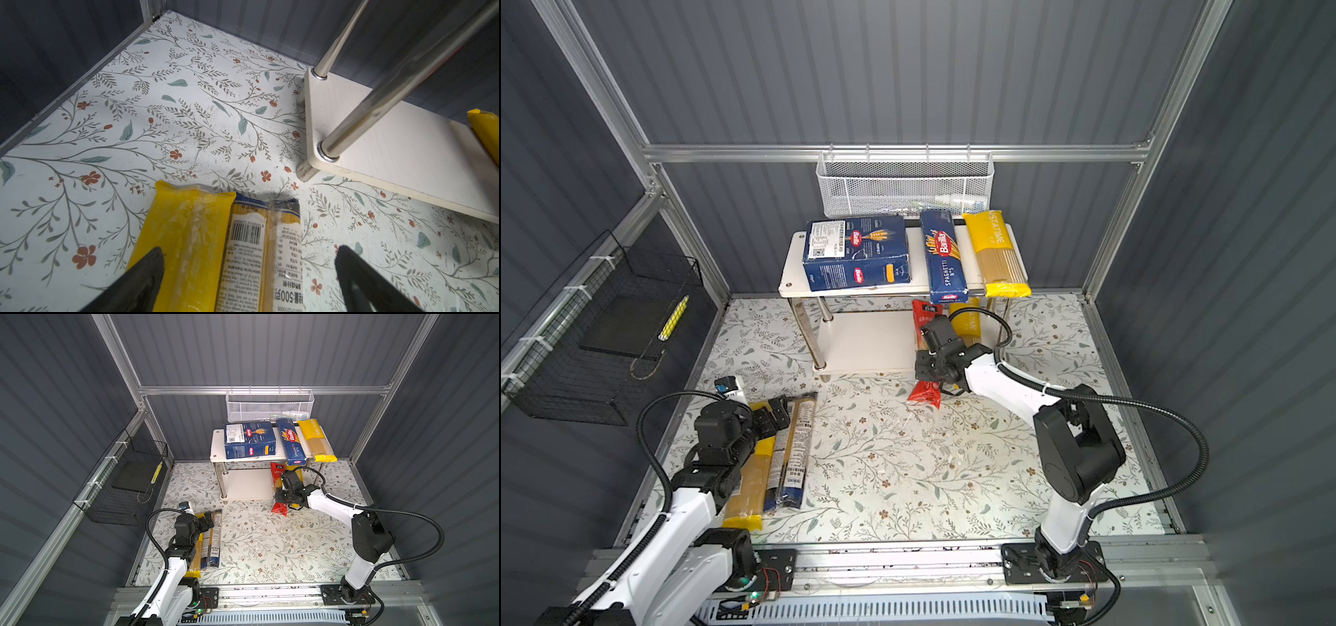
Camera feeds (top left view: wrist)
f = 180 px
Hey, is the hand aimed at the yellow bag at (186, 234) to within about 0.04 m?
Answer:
No
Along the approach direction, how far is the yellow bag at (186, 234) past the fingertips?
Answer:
Around 5.8 cm forward.
